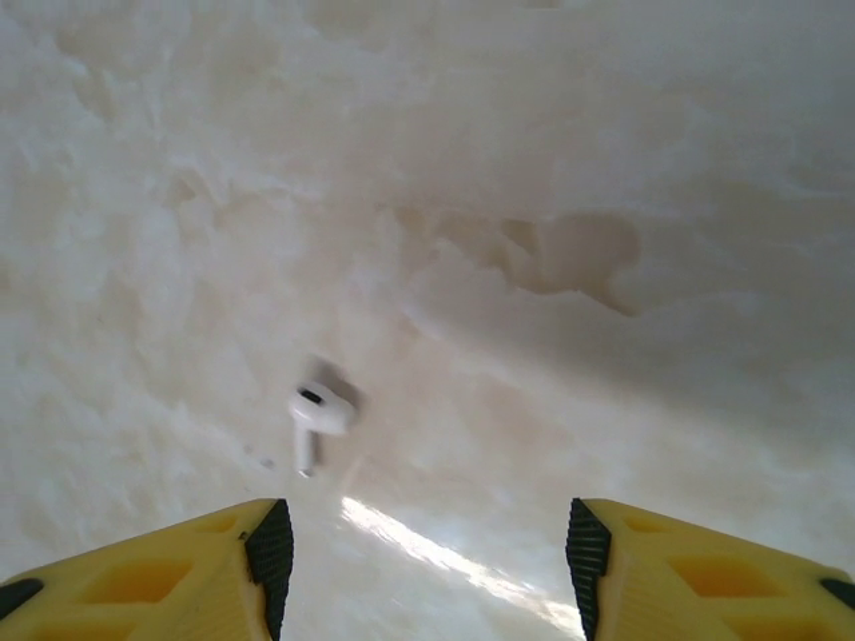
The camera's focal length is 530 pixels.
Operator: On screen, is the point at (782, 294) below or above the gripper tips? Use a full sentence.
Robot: The point at (782, 294) appears above the gripper tips in the image.
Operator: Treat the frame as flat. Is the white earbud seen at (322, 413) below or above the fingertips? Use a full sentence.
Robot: In the frame, the white earbud seen at (322, 413) is above the fingertips.
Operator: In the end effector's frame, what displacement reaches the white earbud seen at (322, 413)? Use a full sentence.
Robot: In the end effector's own frame, reaching the white earbud seen at (322, 413) takes a move of 0.034 m to the left, 0.027 m down and 0.073 m forward.
